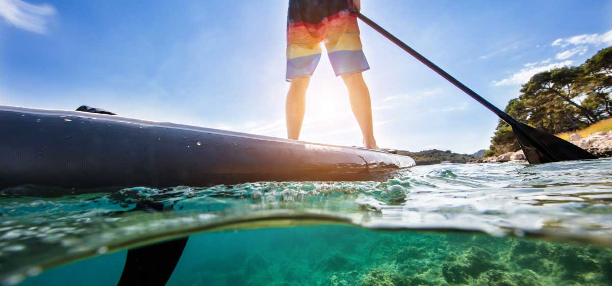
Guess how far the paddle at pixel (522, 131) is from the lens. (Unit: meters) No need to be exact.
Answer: 1.47 m.
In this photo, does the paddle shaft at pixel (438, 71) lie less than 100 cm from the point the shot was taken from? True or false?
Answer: False.
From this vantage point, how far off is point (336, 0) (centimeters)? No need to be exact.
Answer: 146 cm.
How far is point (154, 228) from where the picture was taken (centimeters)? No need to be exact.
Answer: 59 cm.
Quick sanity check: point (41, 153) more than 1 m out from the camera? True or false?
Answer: False.
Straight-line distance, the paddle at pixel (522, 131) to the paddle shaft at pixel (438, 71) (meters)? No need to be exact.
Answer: 0.53 m.
